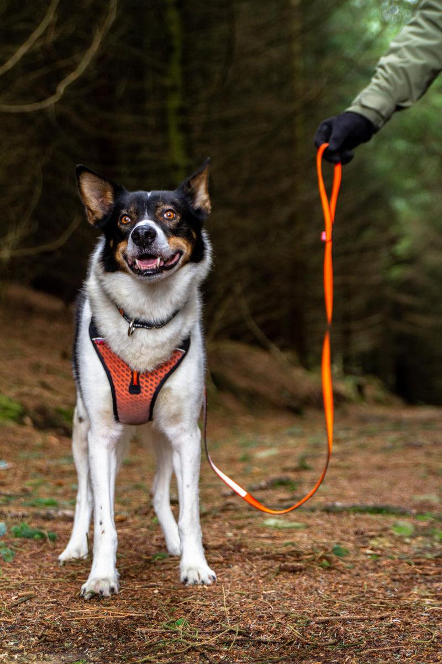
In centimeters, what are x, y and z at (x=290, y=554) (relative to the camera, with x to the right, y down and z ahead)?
(41, 131, 368)

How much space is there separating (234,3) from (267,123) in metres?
2.17

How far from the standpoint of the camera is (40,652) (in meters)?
2.41

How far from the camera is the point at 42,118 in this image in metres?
11.1

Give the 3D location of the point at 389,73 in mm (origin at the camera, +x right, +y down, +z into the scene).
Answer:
(982, -1504, 3652)

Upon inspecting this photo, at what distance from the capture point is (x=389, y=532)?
4.18m

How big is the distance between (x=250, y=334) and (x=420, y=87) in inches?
568

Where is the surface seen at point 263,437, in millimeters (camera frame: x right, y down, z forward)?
(680, 1693, 10062)

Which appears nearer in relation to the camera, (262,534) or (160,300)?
(160,300)

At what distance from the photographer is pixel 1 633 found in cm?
257

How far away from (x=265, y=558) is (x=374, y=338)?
2243 cm

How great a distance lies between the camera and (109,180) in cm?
363

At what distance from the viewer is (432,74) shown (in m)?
3.72

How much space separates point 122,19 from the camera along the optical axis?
11.4 metres

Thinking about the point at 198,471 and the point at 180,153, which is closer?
the point at 198,471

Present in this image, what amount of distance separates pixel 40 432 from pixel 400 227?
21.9m

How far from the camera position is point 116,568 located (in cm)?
338

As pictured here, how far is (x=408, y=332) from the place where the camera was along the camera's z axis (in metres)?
31.5

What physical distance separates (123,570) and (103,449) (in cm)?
69

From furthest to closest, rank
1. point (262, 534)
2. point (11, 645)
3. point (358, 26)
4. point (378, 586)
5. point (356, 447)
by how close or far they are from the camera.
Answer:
point (358, 26)
point (356, 447)
point (262, 534)
point (378, 586)
point (11, 645)

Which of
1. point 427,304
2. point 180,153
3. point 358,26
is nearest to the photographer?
point 180,153

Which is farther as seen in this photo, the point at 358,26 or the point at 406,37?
the point at 358,26

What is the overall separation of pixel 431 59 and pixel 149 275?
2.08 m
